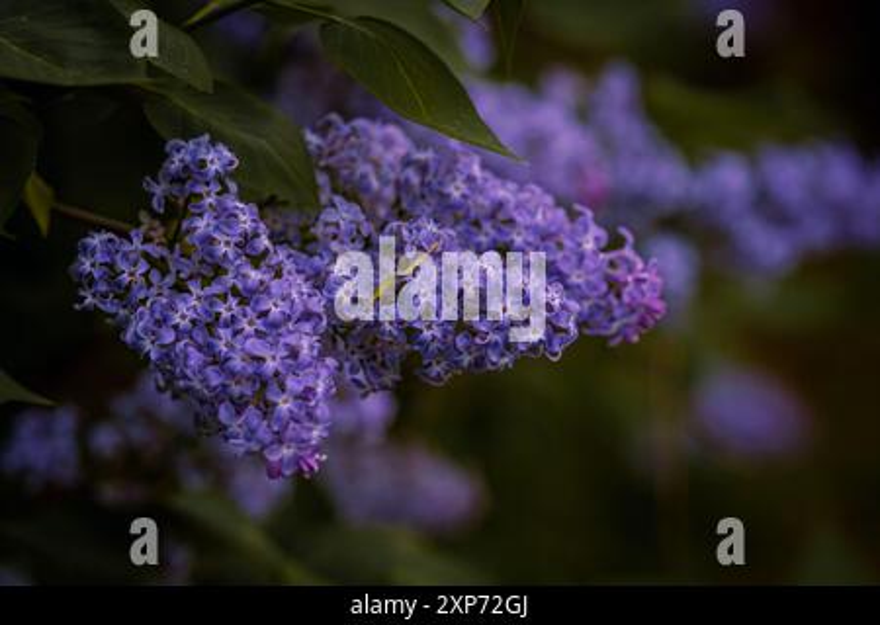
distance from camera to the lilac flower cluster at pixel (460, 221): 652 mm
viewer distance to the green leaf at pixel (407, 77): 607 mm
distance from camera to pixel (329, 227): 628 mm
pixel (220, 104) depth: 623 mm
